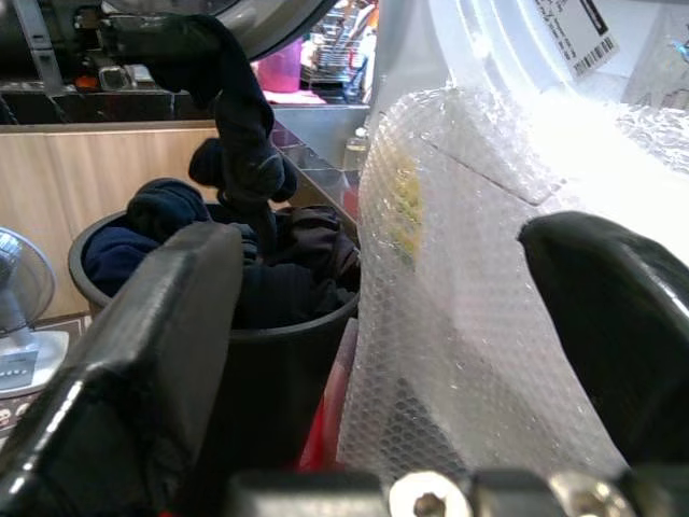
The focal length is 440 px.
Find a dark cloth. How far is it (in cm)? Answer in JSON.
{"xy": [166, 205], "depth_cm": 45.9}
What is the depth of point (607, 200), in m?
0.175
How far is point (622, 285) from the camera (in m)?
0.068
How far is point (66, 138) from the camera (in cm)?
110.4
